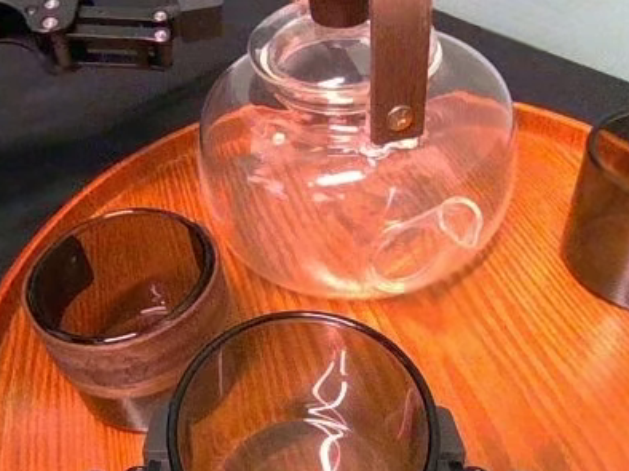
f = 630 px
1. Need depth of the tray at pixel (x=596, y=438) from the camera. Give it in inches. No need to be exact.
9 inches
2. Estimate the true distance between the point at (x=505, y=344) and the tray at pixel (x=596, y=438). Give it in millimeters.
47 millimeters
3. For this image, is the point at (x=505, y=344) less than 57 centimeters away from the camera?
Yes
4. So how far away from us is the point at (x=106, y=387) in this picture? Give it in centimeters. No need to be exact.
21 centimeters
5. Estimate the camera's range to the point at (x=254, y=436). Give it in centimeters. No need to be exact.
20 centimeters
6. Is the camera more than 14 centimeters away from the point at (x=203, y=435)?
Yes
